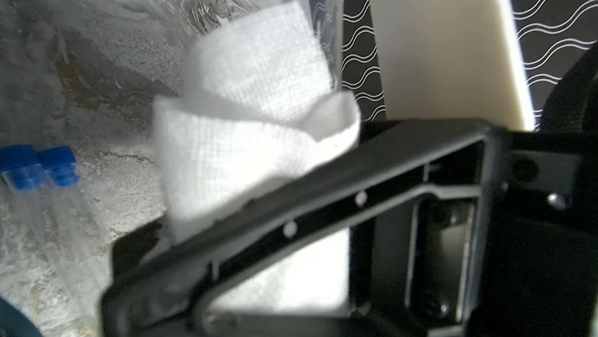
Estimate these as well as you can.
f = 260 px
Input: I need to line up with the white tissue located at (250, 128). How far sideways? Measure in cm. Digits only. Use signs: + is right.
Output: -1.4
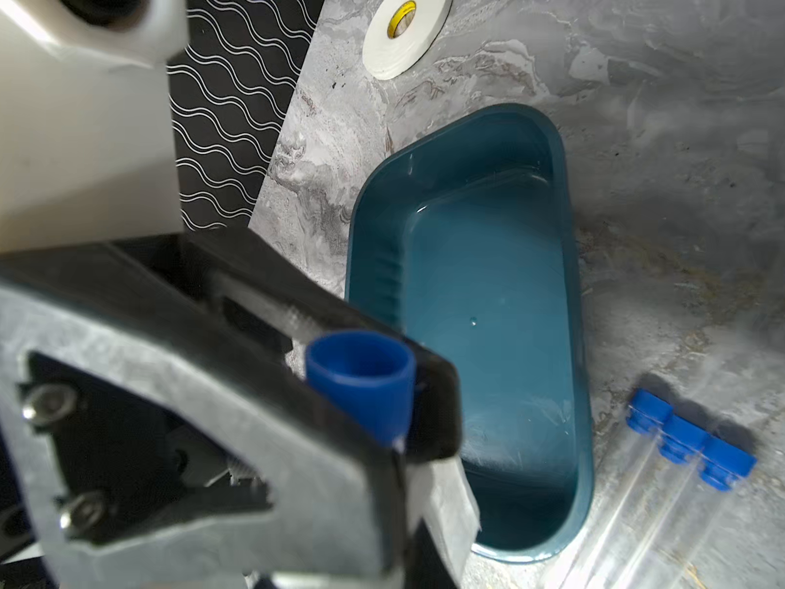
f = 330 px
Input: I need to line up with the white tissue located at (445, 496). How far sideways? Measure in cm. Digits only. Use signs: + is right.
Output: +1.7
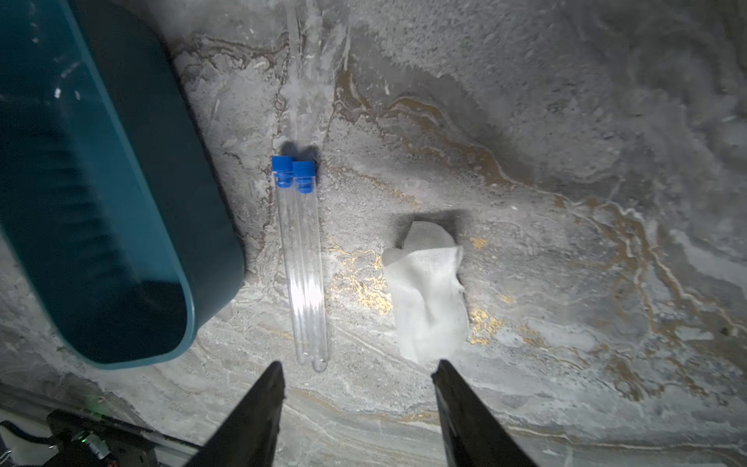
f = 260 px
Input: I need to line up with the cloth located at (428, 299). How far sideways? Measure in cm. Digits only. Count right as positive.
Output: +3.9
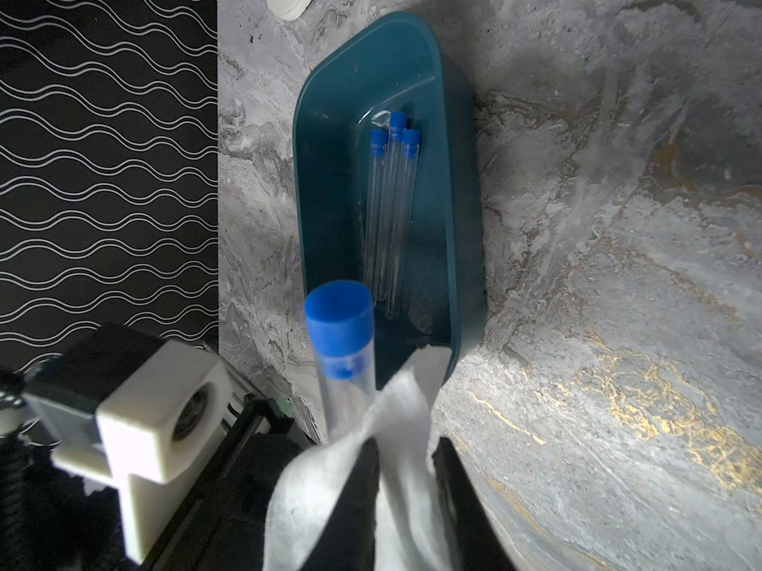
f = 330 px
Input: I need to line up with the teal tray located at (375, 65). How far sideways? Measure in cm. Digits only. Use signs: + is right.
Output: -2.9
